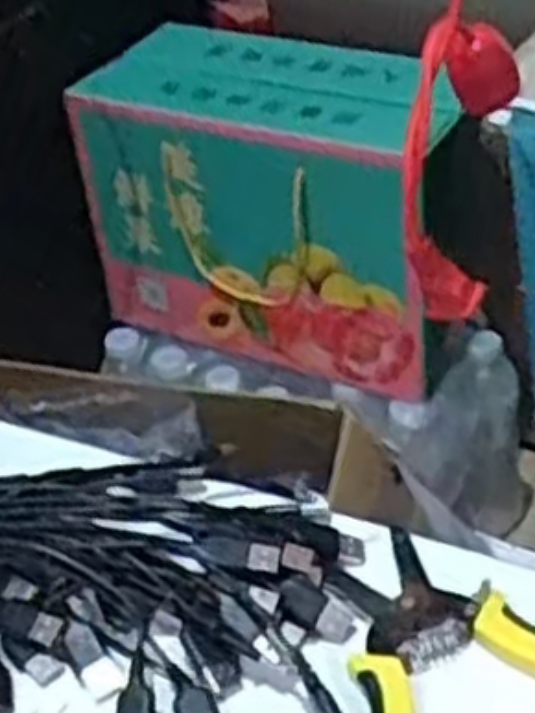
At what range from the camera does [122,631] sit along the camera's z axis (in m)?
0.532

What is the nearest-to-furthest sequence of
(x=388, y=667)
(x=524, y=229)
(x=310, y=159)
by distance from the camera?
(x=388, y=667), (x=524, y=229), (x=310, y=159)

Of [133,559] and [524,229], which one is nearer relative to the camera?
[133,559]

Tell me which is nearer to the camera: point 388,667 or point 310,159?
point 388,667

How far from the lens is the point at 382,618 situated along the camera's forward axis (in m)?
0.522

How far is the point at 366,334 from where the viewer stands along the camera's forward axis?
1.040 meters

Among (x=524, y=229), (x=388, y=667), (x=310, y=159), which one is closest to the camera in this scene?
(x=388, y=667)

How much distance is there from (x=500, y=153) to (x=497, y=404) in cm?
36.7

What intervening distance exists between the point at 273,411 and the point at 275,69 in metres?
0.346

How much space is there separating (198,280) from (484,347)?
25.8 centimetres

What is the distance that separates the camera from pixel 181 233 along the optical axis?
1.075 meters

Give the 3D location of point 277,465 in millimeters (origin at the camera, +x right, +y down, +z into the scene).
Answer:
(7, 73, 845)

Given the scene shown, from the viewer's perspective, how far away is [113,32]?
1147 millimetres

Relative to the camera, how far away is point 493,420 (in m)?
1.134

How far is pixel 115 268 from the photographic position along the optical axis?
1.165 metres

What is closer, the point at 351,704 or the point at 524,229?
the point at 351,704

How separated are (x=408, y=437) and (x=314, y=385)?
0.311 feet

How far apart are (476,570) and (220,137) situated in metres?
0.519

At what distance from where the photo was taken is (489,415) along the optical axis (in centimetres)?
112.4

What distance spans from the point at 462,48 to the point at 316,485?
38.1 cm

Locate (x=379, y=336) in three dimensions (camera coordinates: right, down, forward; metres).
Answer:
(0.091, -0.017, 1.032)

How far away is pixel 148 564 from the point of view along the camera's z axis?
525 mm

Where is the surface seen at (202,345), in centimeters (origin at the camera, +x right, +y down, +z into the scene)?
(-5.9, -1.0, 115.4)
